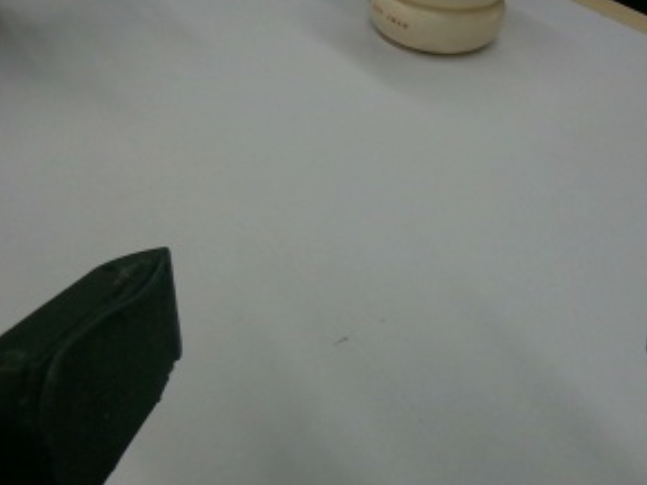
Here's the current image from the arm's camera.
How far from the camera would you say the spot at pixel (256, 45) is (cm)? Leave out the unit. 34.4
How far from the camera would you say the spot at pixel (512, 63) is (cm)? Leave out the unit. 33.6
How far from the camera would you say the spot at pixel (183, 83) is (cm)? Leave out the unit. 30.9
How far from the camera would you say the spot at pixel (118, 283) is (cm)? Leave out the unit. 7.7
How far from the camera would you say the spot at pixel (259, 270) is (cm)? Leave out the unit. 21.4
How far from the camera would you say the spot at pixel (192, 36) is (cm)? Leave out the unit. 35.0
